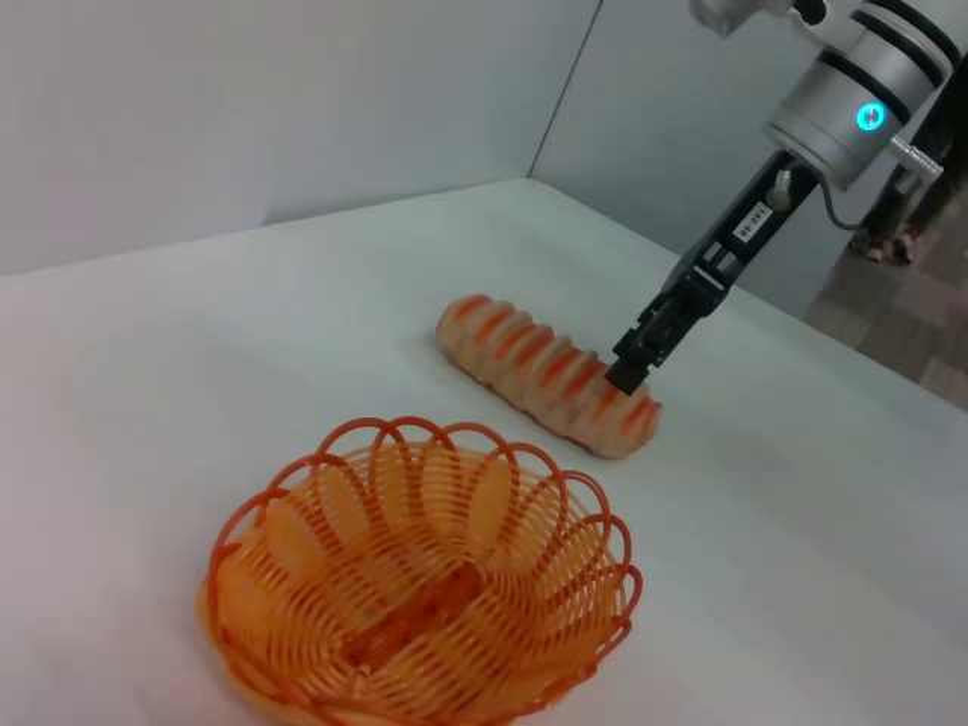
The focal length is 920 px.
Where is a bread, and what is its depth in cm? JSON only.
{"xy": [522, 356], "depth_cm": 51.9}
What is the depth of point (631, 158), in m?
0.888
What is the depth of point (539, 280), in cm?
70.7
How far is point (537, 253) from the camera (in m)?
0.753
